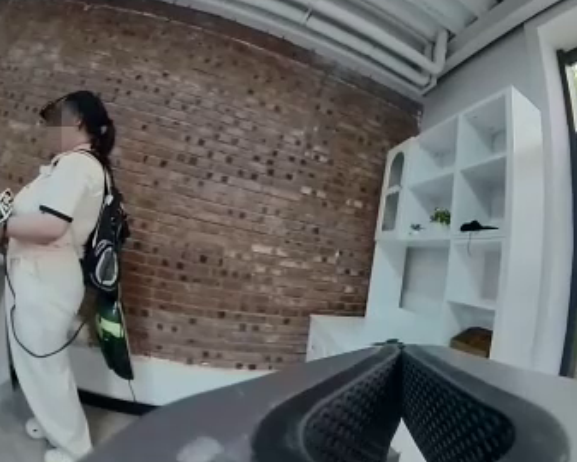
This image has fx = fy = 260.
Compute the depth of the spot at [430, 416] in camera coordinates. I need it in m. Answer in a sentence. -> The spot at [430, 416] lies at roughly 0.074 metres from the camera.
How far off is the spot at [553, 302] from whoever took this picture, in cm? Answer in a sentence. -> From the lens, the spot at [553, 302] is about 65.5 centimetres away.
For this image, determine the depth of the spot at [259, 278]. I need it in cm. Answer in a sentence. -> The z-distance from the camera to the spot at [259, 278] is 158.6 centimetres.
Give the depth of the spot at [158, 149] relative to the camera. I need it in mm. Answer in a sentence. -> Measured from the camera, the spot at [158, 149] is 1506 millimetres away.
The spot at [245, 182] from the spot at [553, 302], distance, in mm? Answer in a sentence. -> The real-world distance between the spot at [245, 182] and the spot at [553, 302] is approximately 1692 millimetres.
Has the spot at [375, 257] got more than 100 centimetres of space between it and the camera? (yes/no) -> yes
